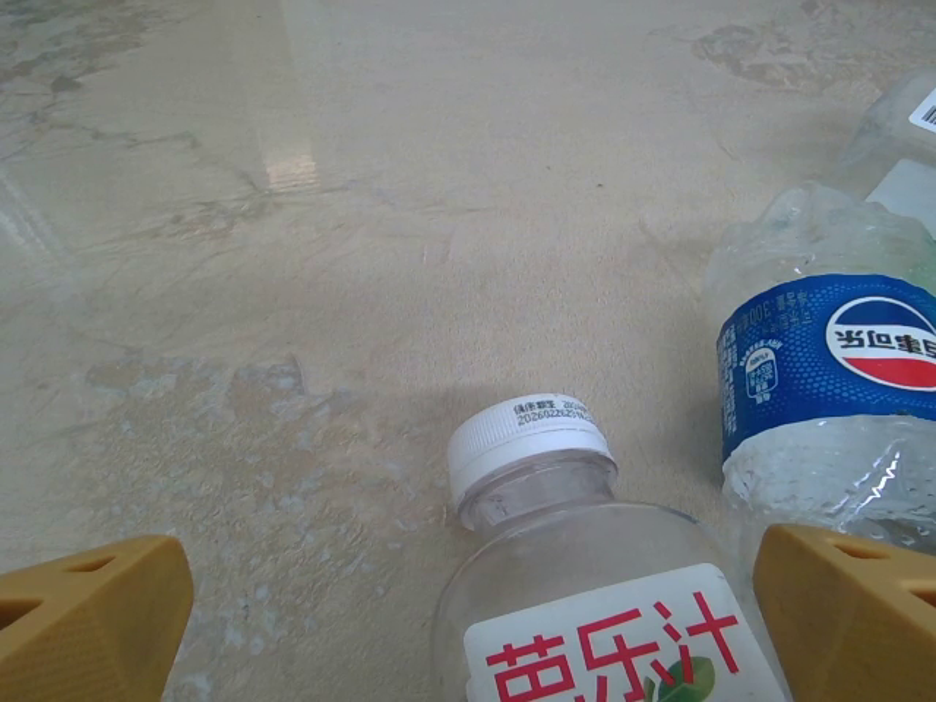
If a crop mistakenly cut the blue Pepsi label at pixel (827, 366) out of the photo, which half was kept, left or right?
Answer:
left
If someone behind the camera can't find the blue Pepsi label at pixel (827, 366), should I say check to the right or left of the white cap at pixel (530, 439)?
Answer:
right
